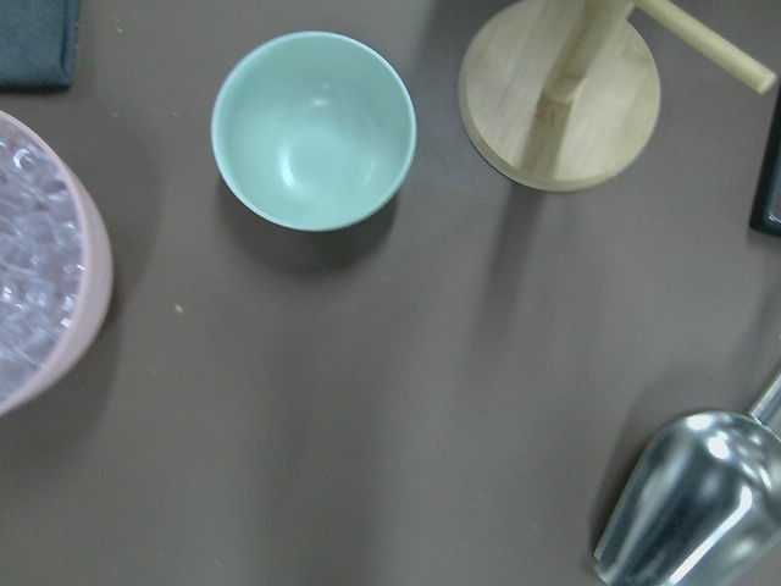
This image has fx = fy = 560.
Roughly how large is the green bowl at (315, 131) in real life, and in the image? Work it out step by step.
Physical span ~ 13.4 cm
Edge pixels: (211, 131), (415, 131)
Span in the image = 415 - 211 = 204 px
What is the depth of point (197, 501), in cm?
39.9
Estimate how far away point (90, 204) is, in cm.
36.1
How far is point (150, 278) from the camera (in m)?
0.42
